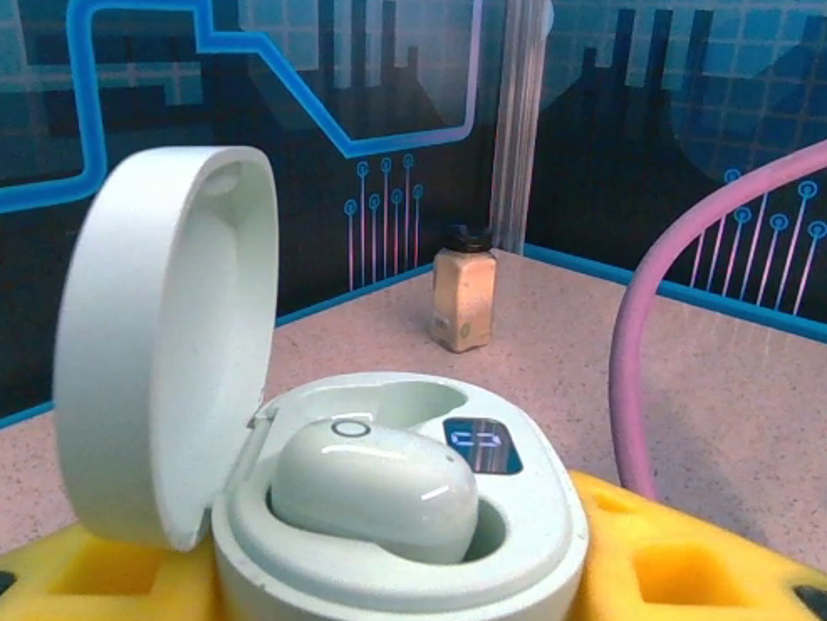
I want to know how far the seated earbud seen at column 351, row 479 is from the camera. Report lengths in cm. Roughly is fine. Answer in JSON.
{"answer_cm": 6}
